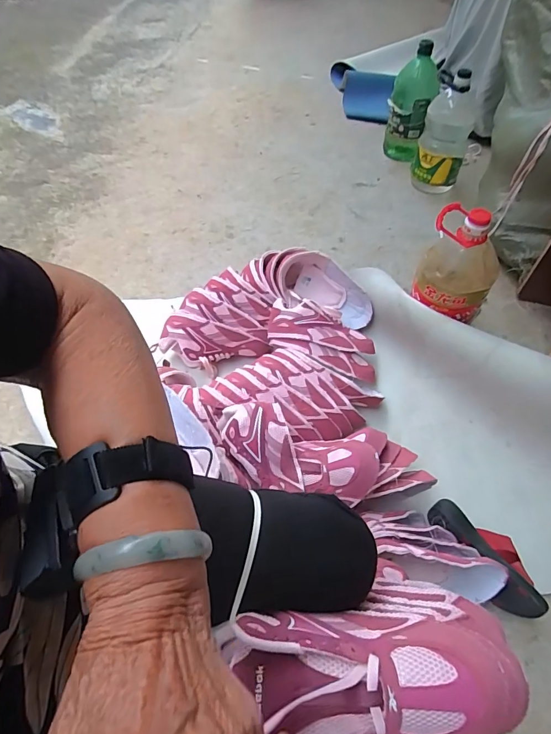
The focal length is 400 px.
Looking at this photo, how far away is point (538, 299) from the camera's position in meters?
1.058

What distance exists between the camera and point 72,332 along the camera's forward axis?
0.243 m

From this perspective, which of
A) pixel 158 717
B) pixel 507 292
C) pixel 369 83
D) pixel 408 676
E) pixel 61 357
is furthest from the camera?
pixel 369 83

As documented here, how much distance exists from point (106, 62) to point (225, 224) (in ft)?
4.863

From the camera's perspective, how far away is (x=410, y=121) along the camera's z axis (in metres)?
1.426

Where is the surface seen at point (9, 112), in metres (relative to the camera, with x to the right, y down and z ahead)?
(-1.060, -1.014, 1.692)

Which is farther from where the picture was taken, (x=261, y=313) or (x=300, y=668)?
(x=261, y=313)

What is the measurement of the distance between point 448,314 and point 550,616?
598 millimetres

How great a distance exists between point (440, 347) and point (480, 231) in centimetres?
24.3

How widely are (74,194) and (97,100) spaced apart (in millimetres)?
699

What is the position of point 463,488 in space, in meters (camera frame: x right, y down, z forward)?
(0.410, 0.265, 0.833)

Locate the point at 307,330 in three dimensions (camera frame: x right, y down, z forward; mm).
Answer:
(71, -78, 859)

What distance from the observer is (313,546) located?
373mm

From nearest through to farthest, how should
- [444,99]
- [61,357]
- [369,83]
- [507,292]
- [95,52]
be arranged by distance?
1. [61,357]
2. [507,292]
3. [444,99]
4. [369,83]
5. [95,52]

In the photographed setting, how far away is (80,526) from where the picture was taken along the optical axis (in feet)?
0.641

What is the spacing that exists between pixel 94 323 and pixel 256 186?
4.470 feet

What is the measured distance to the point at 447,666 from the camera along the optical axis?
0.285 m

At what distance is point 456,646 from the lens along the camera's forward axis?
0.977ft

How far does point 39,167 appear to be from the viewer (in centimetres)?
152.6

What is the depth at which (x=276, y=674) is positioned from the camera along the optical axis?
0.956 ft

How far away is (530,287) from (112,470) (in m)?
1.167

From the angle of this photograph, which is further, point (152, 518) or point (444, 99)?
point (444, 99)

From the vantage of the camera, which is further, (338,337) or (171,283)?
(171,283)
